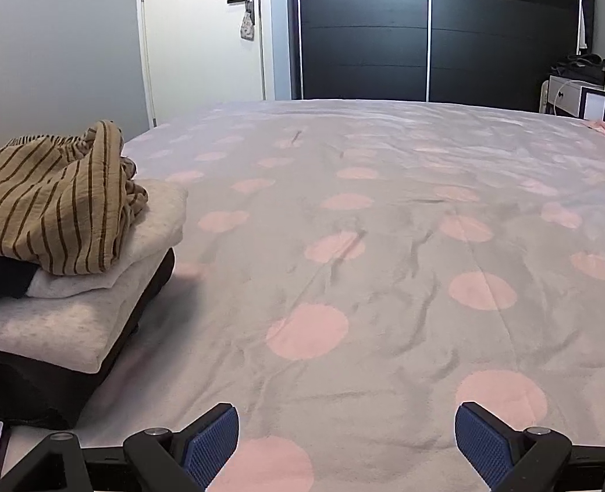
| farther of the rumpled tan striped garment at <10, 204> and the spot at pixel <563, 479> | The rumpled tan striped garment at <10, 204> |
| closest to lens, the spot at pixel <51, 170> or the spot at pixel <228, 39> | The spot at pixel <51, 170> |
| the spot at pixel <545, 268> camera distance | 431 millimetres |
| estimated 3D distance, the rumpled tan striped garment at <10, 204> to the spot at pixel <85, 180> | 62 millimetres |
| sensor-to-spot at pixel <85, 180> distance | 258 millimetres |
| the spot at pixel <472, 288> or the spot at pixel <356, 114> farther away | The spot at pixel <356, 114> |
